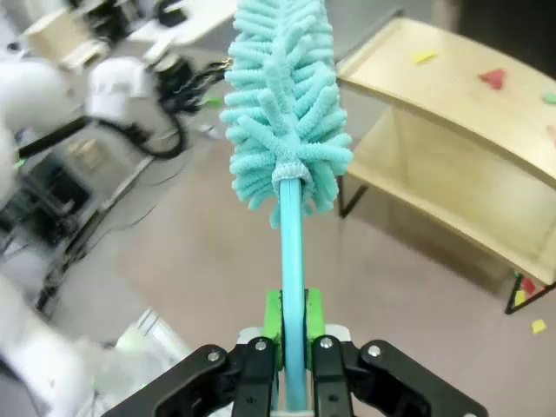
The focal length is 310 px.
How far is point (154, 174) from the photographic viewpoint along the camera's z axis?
2.002 metres

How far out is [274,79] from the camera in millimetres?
130

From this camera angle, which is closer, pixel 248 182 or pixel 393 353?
pixel 393 353

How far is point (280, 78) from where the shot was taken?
0.429ft

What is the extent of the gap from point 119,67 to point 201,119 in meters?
1.690

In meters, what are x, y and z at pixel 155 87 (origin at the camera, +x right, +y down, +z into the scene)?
(-0.244, -0.261, 0.574)

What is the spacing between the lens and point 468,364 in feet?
1.432

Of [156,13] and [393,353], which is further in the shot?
[156,13]

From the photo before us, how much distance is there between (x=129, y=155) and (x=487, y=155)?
228.8cm

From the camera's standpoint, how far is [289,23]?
0.138 meters

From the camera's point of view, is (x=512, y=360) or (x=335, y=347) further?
(x=512, y=360)

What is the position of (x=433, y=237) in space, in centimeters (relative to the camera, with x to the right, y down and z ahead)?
(31.3, 4.5, 56.9)

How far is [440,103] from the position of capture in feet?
0.963

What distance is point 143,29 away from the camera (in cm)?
144.2

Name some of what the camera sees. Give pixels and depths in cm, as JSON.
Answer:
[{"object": "duster", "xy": [287, 96], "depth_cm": 13.3}, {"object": "shelf", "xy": [460, 96], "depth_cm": 29.3}]

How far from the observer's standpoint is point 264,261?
0.623 m

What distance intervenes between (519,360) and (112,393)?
0.805 meters

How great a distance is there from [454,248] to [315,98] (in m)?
0.547
